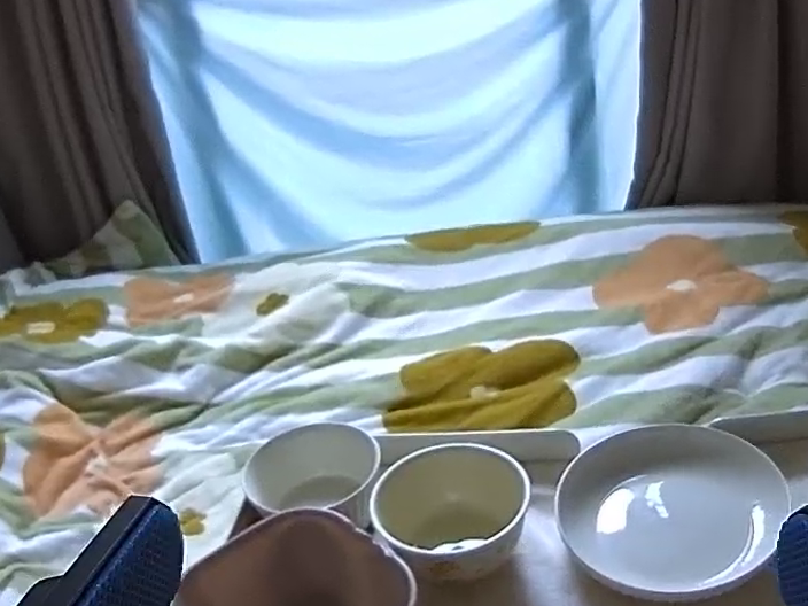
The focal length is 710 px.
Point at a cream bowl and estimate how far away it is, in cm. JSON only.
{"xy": [449, 511], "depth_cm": 51.4}
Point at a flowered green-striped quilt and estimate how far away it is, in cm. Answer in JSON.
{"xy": [437, 338], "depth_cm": 111.9}
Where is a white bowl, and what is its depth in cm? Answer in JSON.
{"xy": [311, 475], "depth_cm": 56.2}
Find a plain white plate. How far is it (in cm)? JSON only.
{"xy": [673, 507], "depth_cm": 52.1}
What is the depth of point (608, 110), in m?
1.622
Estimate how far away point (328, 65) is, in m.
1.539
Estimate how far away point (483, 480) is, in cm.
51.3
